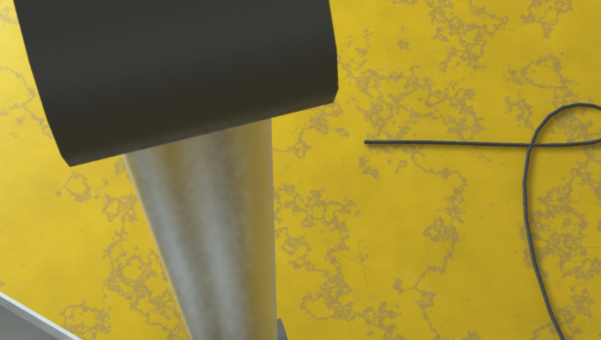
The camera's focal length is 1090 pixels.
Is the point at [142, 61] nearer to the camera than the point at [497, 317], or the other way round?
point at [142, 61]

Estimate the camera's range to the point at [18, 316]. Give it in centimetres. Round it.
92

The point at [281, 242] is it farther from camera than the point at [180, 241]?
Yes.

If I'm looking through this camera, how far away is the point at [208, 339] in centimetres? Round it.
54

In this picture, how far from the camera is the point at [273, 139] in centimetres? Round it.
99

